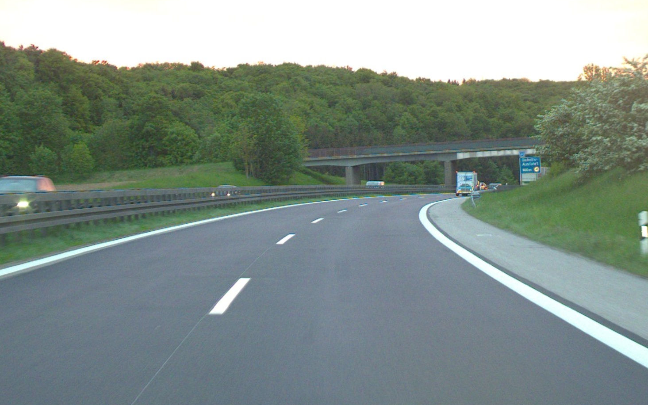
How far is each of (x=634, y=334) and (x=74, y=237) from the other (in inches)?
799

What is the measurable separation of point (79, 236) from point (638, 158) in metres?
29.2

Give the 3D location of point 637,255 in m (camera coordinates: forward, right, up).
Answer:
(25.89, 5.37, -0.90)

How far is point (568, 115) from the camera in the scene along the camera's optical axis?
6649 cm

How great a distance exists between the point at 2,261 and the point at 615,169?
139 feet

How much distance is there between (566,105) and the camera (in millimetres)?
68450

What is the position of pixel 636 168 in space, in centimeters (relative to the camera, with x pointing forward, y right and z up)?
(5911, 1222, 132)

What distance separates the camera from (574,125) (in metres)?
66.4

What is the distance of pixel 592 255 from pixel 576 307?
36.5 ft

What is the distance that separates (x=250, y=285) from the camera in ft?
68.4

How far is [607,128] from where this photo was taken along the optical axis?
188ft

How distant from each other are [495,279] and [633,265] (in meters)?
3.61

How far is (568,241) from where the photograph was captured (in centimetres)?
3348

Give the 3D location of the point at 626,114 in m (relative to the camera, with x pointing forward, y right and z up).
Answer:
(56.85, 11.40, 3.29)

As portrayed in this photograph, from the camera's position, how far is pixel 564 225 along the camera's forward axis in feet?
130

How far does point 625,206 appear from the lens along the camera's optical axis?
144ft

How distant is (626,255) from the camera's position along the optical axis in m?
26.5
